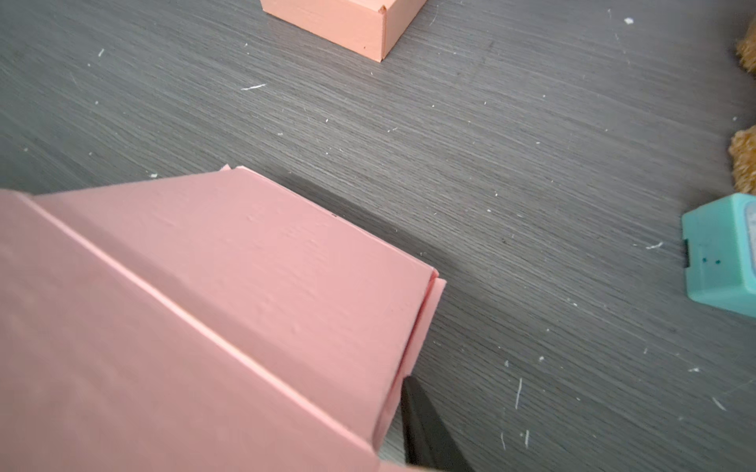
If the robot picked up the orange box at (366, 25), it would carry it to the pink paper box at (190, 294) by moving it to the left in the frame.
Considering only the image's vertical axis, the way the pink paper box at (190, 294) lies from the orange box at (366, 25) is down.
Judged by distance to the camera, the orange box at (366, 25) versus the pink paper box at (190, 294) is farther.
